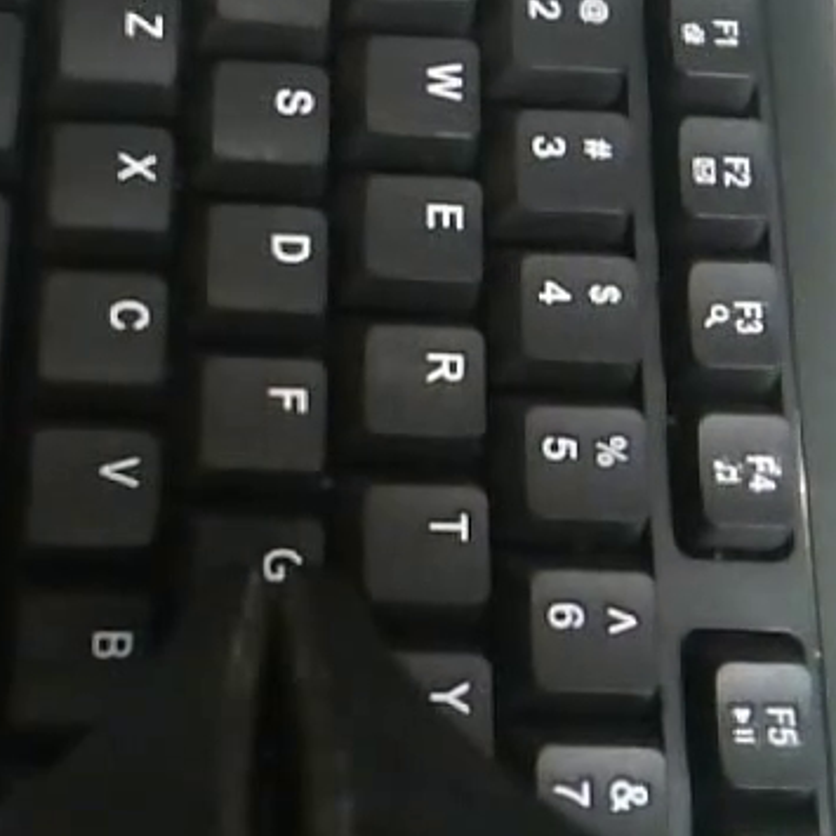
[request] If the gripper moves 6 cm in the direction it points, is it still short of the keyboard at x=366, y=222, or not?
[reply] no
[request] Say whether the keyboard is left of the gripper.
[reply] no
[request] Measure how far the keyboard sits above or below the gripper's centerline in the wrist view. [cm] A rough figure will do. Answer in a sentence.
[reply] The up/down move of the end effector in its own frame that lines it up with the keyboard is 4 cm up.
